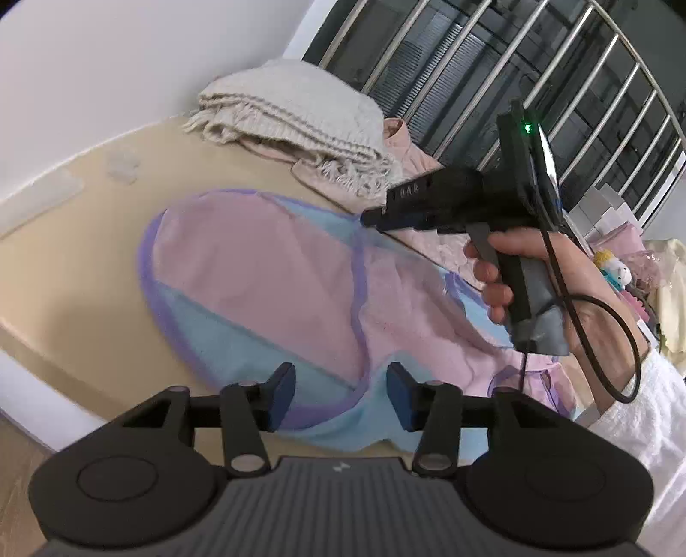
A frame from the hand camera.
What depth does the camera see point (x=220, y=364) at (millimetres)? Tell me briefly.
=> 165 mm.
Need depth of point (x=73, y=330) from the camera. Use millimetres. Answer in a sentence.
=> It's 127 mm away.
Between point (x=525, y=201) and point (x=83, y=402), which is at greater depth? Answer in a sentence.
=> Point (x=525, y=201) sits farther back.
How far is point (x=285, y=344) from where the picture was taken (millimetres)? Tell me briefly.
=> 198 mm, roughly.
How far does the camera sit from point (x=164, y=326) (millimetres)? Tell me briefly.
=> About 162 mm from the camera.
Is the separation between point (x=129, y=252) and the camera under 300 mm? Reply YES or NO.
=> YES
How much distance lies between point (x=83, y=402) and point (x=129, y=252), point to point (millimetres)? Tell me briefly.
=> Roughly 113 mm.
